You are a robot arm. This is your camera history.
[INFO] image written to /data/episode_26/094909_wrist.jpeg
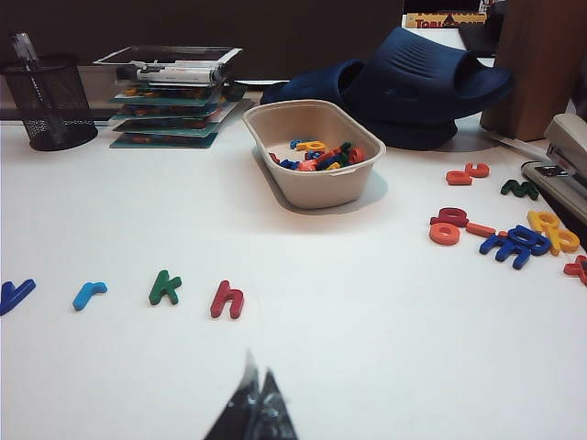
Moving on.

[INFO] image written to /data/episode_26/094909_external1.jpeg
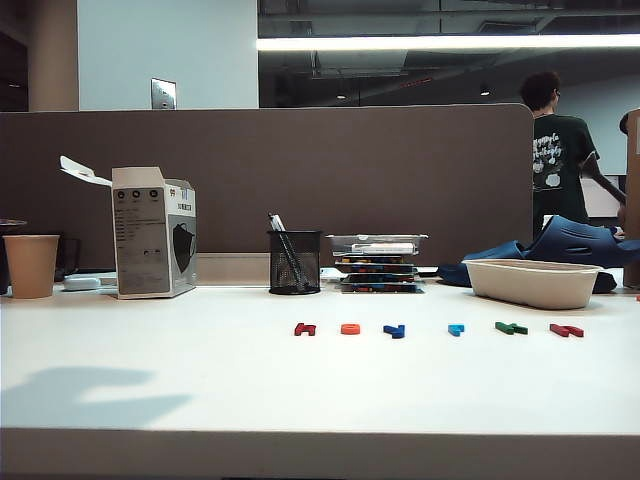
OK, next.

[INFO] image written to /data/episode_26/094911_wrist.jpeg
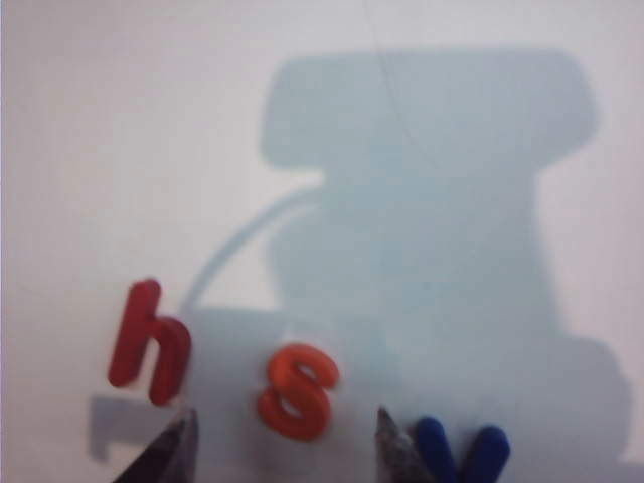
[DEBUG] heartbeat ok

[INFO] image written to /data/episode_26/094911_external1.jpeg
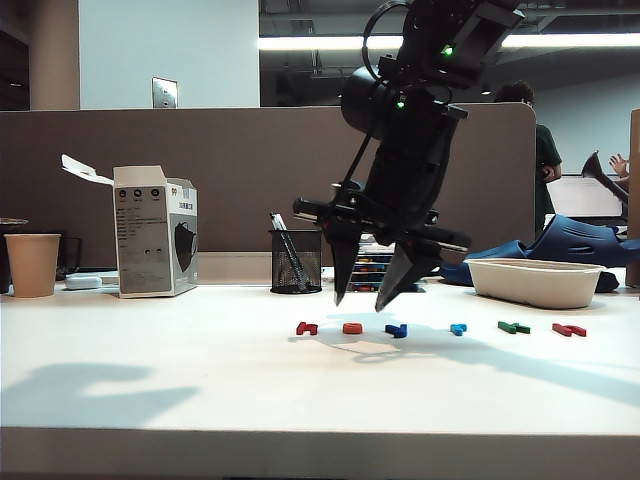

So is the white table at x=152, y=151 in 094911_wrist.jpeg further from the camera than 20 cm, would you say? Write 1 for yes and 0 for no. 0
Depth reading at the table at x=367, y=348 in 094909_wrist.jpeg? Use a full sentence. The table at x=367, y=348 in 094909_wrist.jpeg sits 26.3 cm from the camera.
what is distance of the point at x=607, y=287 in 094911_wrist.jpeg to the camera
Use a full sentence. The range from the camera to the point at x=607, y=287 in 094911_wrist.jpeg is 10.9 cm.
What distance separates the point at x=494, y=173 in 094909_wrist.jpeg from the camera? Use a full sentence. The depth of the point at x=494, y=173 in 094909_wrist.jpeg is 44.6 cm.
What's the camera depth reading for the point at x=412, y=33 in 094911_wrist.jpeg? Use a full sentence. The camera sees the point at x=412, y=33 in 094911_wrist.jpeg at a depth of 11.5 cm.
